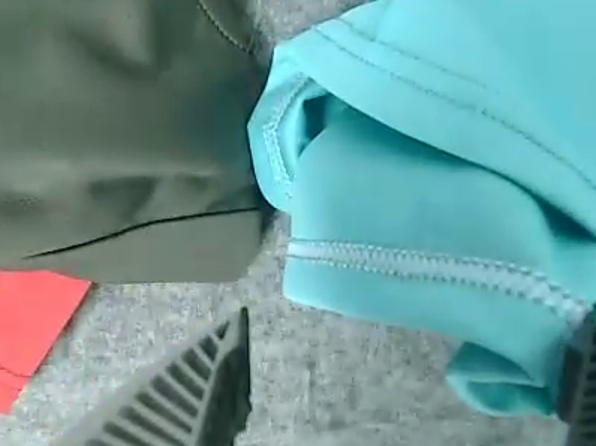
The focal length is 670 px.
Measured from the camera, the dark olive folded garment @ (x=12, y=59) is 18.3 cm away.
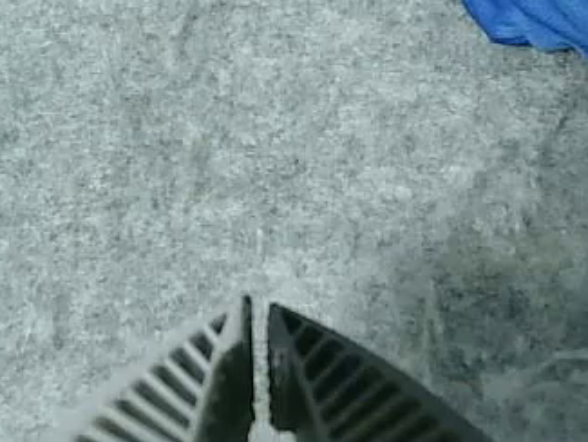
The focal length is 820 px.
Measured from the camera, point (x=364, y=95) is 18.7 cm away.
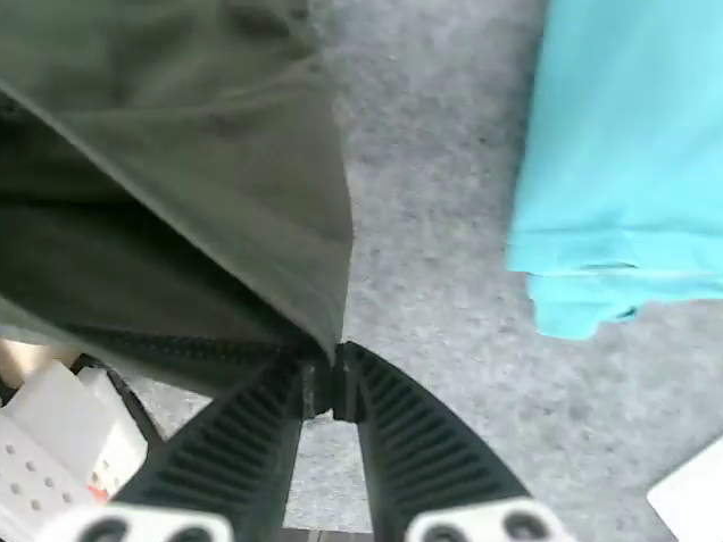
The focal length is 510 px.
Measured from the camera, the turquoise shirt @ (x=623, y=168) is 22.9 cm away.
